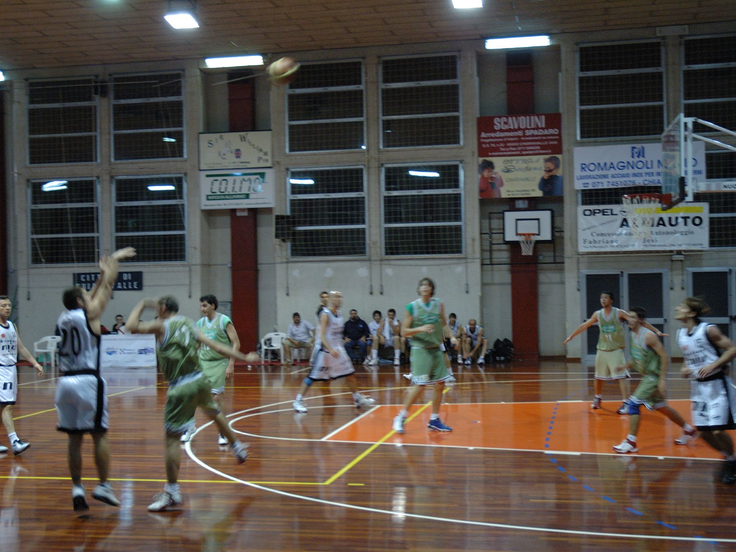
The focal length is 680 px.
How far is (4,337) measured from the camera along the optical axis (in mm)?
7837

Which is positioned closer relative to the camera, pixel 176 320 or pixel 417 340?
pixel 176 320

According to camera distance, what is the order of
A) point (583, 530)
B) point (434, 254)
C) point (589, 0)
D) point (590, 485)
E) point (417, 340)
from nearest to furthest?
point (583, 530) → point (590, 485) → point (417, 340) → point (589, 0) → point (434, 254)

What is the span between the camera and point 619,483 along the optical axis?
5.98 metres

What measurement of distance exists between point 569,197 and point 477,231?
2.48 meters

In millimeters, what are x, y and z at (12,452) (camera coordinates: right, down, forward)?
(-4050, 2011, 7848)

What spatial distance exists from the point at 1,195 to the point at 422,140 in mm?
12573

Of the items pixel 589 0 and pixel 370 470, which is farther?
pixel 589 0

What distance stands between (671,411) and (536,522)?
319 centimetres

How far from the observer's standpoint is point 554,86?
59.5 ft

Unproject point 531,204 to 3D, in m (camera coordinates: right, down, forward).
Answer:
(4.26, -1.87, 17.85)

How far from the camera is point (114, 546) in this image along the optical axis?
15.6 ft

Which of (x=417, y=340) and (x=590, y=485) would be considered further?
(x=417, y=340)

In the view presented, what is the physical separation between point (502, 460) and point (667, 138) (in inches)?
360

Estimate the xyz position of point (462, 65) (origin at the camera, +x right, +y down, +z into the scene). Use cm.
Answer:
(249, -555, 1799)

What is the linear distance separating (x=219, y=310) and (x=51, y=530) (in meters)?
14.7

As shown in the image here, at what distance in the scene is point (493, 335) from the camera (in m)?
18.3

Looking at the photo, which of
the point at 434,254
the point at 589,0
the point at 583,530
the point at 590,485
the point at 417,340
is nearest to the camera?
the point at 583,530

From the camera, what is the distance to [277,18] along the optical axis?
16.4m

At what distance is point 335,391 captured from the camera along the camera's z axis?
12562 mm

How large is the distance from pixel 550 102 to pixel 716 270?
5996mm

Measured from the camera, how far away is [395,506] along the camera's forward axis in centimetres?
545

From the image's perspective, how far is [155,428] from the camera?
925 centimetres
